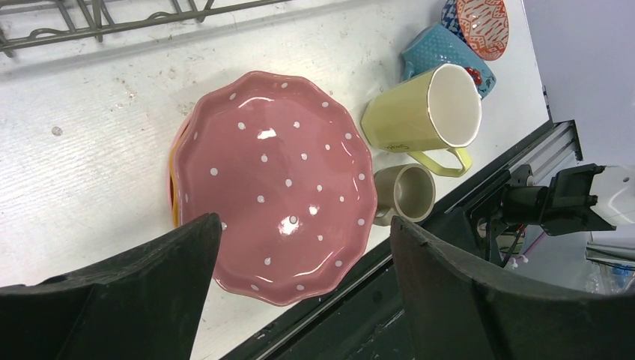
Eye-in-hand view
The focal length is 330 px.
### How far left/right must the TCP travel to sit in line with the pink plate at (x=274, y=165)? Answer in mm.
Looks like 32 millimeters left.

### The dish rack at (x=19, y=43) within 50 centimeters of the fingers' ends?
yes

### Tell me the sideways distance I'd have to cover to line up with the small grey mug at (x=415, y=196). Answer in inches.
5.0 inches right, more or less.

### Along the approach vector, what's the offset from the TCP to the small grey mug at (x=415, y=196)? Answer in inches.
Approximately 6.3 inches.

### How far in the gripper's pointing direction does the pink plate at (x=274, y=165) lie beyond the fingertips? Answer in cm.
11.1 centimeters ahead.

